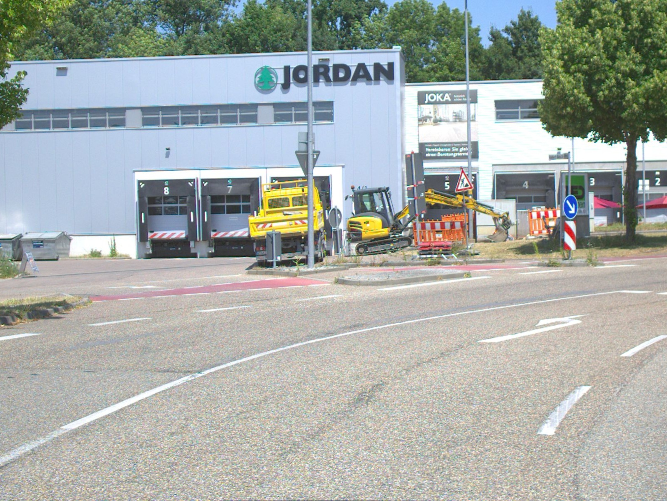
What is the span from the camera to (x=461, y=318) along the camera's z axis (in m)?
21.1

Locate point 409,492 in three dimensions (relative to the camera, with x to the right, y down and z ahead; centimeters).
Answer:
(42, 132, 789)

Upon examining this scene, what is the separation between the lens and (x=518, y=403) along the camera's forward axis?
1164cm

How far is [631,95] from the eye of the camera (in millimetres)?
43784

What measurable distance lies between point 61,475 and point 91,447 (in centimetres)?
111

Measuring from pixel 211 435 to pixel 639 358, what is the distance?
6.82 meters

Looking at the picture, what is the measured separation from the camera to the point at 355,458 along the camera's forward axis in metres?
9.06

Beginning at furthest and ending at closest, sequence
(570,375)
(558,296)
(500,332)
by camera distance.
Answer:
(558,296), (500,332), (570,375)

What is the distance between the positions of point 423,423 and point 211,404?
2.02 metres

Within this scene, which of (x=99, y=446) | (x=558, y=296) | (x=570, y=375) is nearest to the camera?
(x=99, y=446)

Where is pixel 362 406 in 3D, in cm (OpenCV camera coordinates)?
(23, 126, 1157)

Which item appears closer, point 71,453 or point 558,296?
point 71,453

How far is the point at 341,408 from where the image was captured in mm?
11443

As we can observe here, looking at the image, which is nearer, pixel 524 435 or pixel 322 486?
pixel 322 486

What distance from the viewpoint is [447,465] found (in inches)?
353

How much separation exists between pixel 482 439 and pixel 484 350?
6431mm

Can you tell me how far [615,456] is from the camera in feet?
29.9

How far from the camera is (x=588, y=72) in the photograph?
42.9 metres

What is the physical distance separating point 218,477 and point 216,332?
10174mm

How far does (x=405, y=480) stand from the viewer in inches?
324

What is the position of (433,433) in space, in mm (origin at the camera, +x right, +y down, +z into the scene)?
(714, 1294, 10215)

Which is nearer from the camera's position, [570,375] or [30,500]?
[30,500]

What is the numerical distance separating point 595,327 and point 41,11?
8.59 m
